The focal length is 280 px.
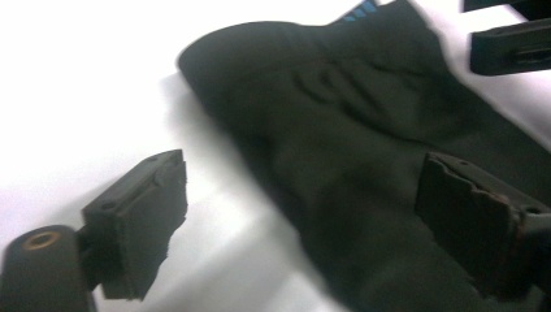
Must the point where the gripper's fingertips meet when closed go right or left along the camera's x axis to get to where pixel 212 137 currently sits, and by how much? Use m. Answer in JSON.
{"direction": "left", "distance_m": 0.038}

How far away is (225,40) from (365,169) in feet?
0.278

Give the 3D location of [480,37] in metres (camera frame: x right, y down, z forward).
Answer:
(0.106, -0.062, 0.145)

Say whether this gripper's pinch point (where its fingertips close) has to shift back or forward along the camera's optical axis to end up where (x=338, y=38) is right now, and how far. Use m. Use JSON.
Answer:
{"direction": "forward", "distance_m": 0.054}

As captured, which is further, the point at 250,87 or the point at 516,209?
the point at 250,87

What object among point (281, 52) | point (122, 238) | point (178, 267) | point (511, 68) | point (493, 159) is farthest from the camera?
point (493, 159)

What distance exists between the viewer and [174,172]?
0.085m

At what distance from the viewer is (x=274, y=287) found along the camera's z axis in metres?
0.106

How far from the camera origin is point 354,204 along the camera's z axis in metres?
0.121

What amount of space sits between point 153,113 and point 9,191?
0.056 meters

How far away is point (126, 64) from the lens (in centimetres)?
13.2

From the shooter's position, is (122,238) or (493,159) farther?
(493,159)

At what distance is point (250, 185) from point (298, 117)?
3.6 centimetres

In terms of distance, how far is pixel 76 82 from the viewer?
0.121 m

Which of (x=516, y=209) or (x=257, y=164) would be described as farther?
(x=257, y=164)

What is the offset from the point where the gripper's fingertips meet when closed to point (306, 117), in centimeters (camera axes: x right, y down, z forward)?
(0.4, -2.5, 1.5)

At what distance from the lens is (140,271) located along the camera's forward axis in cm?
6.6

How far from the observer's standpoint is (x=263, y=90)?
0.116m

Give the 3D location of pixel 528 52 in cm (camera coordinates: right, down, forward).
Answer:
(12.7, -5.2, 14.1)

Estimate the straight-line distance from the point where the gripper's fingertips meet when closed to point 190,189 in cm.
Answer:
4.4

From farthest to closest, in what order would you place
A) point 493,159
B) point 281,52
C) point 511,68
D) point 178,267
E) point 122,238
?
point 493,159 > point 511,68 > point 281,52 > point 178,267 > point 122,238

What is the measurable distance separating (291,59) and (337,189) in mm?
61

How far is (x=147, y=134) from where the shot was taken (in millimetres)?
119

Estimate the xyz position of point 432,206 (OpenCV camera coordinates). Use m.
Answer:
(0.049, 0.015, 0.087)

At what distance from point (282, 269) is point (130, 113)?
0.091 metres

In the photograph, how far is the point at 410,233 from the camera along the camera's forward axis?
0.124 meters

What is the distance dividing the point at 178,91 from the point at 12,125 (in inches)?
2.47
